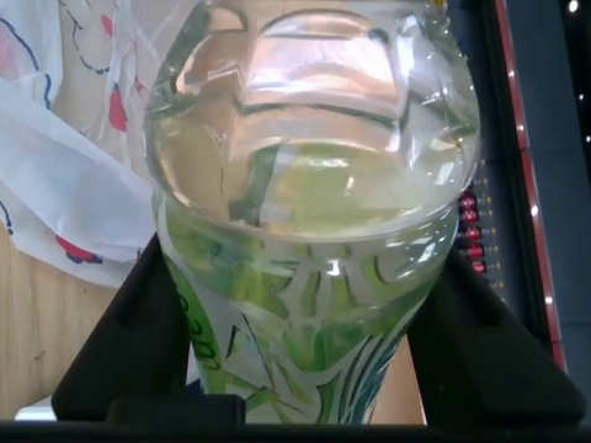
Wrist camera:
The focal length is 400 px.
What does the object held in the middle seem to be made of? Clear plastic
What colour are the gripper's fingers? Black
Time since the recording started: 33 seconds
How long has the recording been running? The recording has been running for 33 seconds.
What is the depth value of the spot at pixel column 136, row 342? 7.4 cm
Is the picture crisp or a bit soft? A bit soft and blurry
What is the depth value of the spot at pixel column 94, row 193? 17.0 cm
